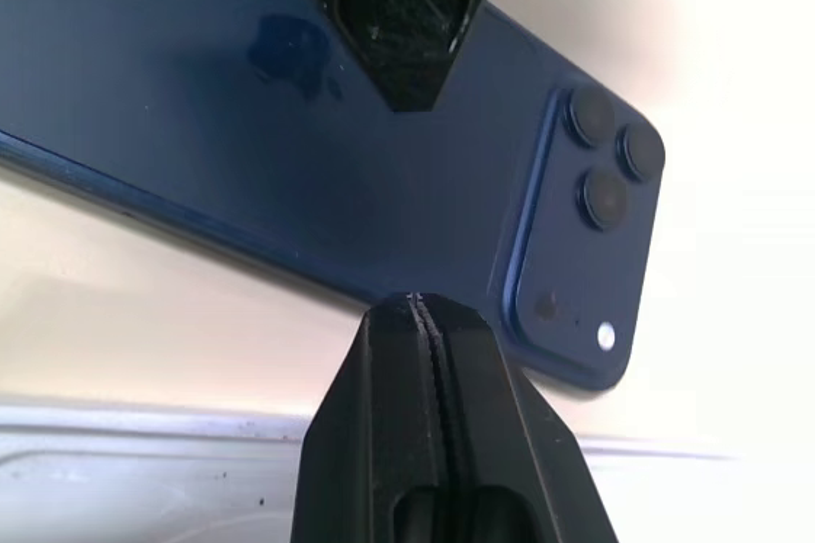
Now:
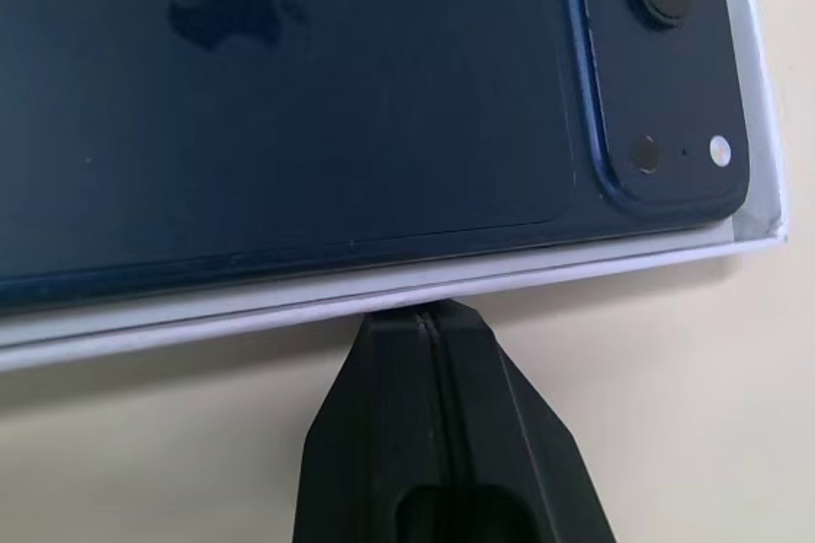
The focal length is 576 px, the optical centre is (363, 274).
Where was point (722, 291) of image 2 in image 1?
out of view
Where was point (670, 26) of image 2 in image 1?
moved
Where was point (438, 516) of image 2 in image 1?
on the gripper
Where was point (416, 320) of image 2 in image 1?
on the gripper
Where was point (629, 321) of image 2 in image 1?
out of view
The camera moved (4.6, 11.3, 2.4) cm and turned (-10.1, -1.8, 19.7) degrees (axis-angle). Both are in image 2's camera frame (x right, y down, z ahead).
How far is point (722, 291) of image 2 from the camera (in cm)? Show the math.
In image 1: out of view, so can't triangulate
Estimated depth ≈ 13.6 cm
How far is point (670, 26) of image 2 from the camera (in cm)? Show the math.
In image 1: it moved, so can't triangulate
Estimated depth ≈ 11.1 cm
